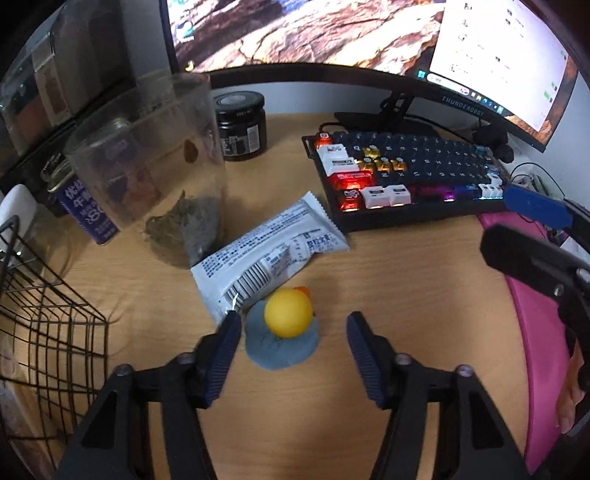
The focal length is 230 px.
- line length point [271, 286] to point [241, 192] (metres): 0.105
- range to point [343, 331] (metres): 0.144
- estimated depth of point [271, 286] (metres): 0.147
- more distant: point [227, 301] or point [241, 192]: point [241, 192]
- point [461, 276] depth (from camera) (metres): 0.165
